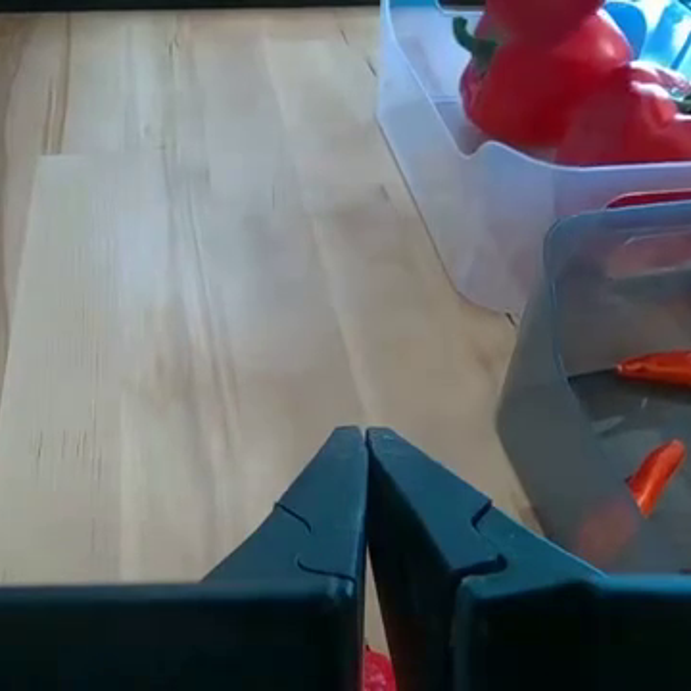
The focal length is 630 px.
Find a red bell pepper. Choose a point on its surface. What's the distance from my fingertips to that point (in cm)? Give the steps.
Where the fingertips would meet: at (376, 456), depth: about 10.9 cm
Red bell pepper: at (526, 79), depth: about 27.5 cm
Forward = object depth - fingertip depth = 27.5 - 10.9 = 16.6 cm
Right of the fingertips: about 8.3 cm
Down from the fingertips: about -13.8 cm
Distance = sqrt(forward^2 + right^2 + down^2) = sqrt(16.6^2 + 8.3^2 + (-13.8)^2) = 23.1 cm
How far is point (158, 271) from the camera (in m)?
0.280
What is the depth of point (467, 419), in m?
0.241
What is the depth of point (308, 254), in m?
0.293
